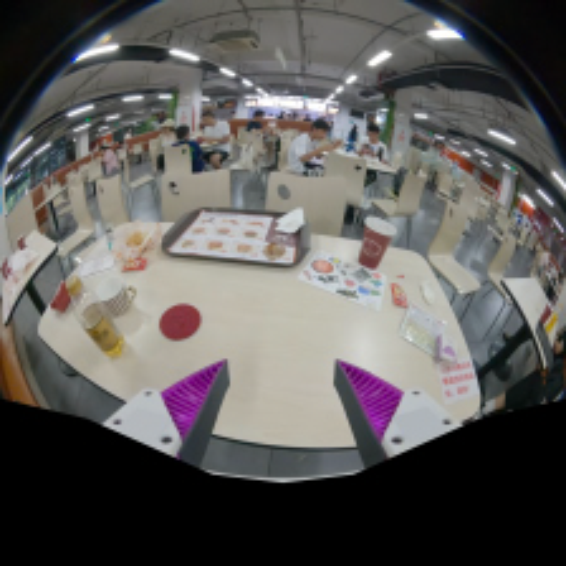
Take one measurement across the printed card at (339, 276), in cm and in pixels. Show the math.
True size ≈ 20.8 cm
Endpoints: (306, 265), (382, 292)
Size in pixels = √((382 − 306)² + (292 − 265)²) = 81 px
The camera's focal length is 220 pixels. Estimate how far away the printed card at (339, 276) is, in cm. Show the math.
Distance from the camera = focal length × true size ÷ size in pixels = 220 × 20.8 ÷ 81 = 56.5 cm
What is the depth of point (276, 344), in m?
0.389
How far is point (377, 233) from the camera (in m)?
0.506
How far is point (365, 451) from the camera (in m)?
0.069
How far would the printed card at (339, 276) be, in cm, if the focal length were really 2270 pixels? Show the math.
Distance from the camera = focal length × true size ÷ size in pixels = 2270 × 20.8 ÷ 81 = 582.9 cm
